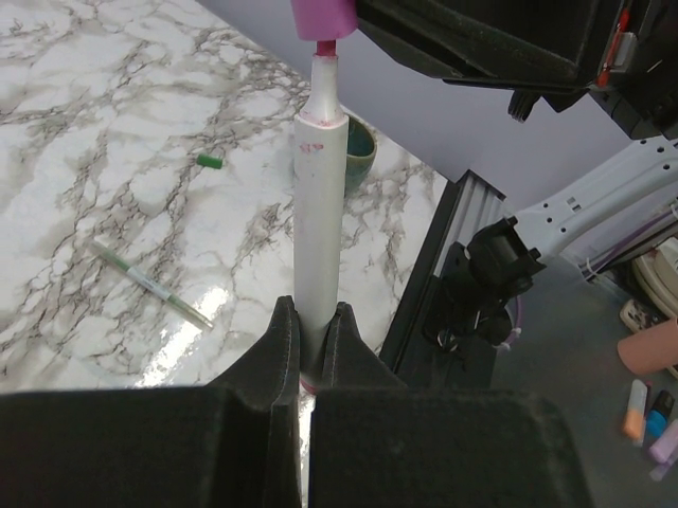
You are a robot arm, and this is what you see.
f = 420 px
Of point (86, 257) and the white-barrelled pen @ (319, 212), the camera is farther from point (86, 257).
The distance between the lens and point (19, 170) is 42.5 cm.
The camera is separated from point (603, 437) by 58.5 cm.
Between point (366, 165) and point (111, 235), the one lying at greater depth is point (366, 165).
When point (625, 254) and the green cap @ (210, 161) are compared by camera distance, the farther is point (625, 254).
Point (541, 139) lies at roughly 71.8 cm from the camera.
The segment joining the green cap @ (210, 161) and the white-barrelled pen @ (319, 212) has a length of 48.4 cm.
